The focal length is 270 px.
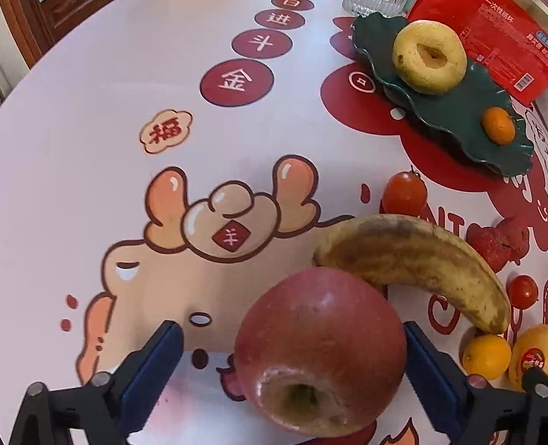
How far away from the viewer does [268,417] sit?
0.248 feet

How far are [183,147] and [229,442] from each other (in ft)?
0.553

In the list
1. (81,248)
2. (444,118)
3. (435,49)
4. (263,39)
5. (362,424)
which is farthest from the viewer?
(263,39)

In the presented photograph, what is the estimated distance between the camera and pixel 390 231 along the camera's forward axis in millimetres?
114

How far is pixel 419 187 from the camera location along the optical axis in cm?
13.6

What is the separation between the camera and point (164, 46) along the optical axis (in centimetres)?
19.9

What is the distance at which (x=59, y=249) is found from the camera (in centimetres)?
12.4

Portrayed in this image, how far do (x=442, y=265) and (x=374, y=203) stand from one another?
0.058 metres

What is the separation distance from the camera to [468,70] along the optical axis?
241 millimetres

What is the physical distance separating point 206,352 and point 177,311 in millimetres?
25

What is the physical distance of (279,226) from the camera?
143 mm

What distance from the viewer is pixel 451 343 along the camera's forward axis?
12.7 cm

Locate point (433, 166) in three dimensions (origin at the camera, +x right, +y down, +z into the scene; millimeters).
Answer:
(120, -46, 175)

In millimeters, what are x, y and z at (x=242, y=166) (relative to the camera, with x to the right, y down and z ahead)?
(-18, -33, 155)

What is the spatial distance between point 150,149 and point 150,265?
7.5cm

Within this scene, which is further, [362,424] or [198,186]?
[198,186]

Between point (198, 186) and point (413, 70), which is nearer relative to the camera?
point (198, 186)

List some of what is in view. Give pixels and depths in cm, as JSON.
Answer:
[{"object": "red apple", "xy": [320, 353], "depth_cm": 6.8}]
